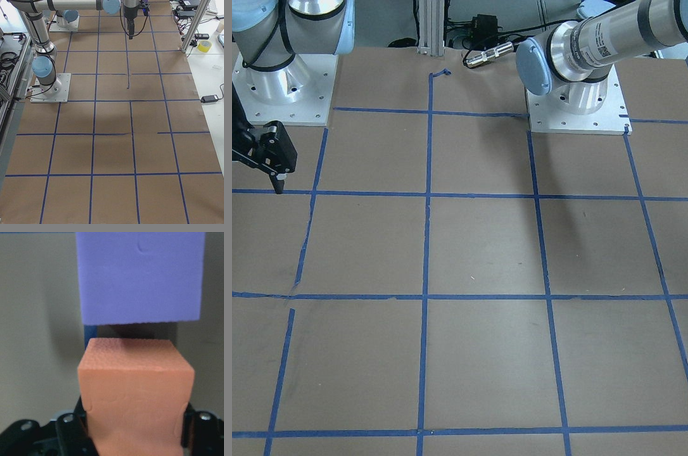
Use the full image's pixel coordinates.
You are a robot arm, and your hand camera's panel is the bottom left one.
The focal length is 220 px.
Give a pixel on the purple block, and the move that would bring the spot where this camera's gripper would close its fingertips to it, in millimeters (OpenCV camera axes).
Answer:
(140, 276), offset (-1, -69, -58)

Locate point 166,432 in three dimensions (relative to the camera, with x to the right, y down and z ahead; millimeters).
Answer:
(29, 48, 118)

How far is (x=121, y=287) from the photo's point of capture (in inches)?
4.02

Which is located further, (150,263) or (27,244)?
(27,244)

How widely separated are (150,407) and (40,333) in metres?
0.106

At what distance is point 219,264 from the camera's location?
0.155 metres

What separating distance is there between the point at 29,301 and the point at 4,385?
7.6 cm

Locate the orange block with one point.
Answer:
(135, 391)

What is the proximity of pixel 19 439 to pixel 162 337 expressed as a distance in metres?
0.119

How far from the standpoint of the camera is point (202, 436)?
0.278ft

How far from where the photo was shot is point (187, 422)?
0.339 ft

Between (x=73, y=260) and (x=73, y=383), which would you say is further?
(x=73, y=383)

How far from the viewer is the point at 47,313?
169mm

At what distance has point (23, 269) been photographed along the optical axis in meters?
0.162

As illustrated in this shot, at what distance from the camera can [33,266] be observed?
161 millimetres

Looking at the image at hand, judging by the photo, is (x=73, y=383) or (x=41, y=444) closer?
(x=41, y=444)

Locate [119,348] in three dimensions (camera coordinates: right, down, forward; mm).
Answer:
(4, 3, 131)

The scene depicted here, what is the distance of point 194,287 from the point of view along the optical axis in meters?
0.101

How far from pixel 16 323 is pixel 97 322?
0.094 metres
